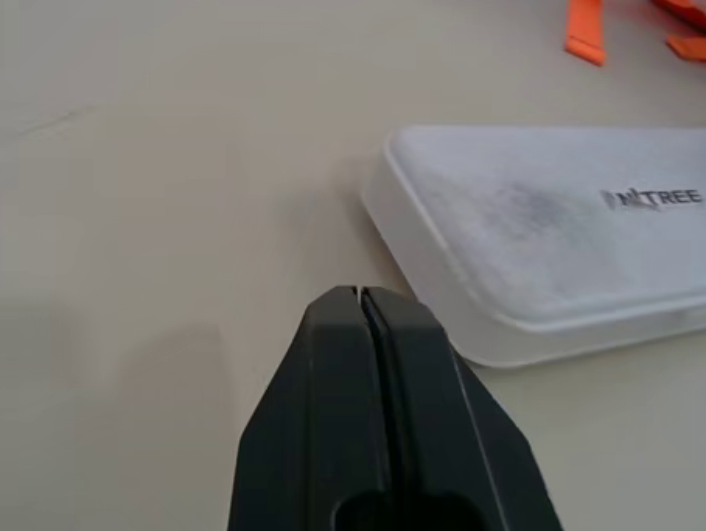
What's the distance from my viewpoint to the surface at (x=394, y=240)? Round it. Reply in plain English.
The range from the camera to the surface at (x=394, y=240) is 18 cm.
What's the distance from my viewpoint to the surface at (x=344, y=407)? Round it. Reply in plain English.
The range from the camera to the surface at (x=344, y=407) is 6 cm.
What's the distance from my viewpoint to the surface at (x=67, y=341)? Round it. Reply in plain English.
The range from the camera to the surface at (x=67, y=341) is 14 cm.
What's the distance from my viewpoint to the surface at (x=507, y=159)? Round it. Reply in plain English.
The range from the camera to the surface at (x=507, y=159) is 19 cm.
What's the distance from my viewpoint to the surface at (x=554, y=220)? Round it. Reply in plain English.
The range from the camera to the surface at (x=554, y=220) is 18 cm.
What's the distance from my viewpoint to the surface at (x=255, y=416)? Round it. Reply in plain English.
The range from the camera to the surface at (x=255, y=416) is 7 cm.
